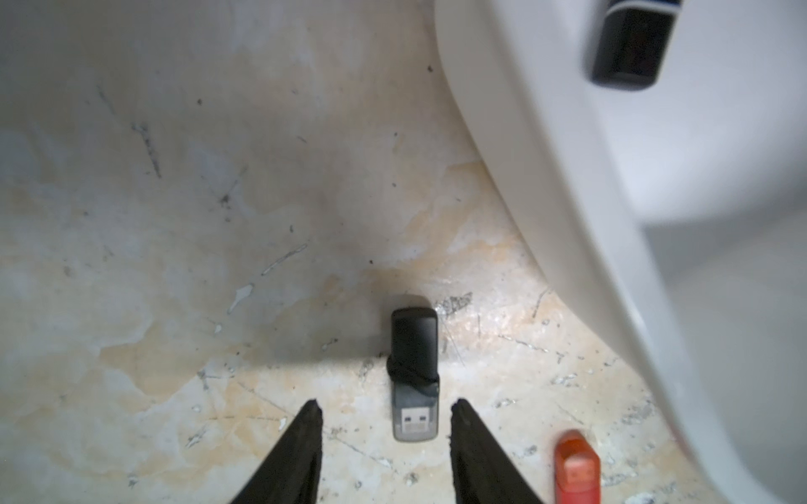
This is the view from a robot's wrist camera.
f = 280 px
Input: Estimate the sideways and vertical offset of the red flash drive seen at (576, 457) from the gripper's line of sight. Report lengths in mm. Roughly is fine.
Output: 78 right and 42 down
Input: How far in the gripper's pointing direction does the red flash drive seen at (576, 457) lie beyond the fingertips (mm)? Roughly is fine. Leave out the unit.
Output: 9
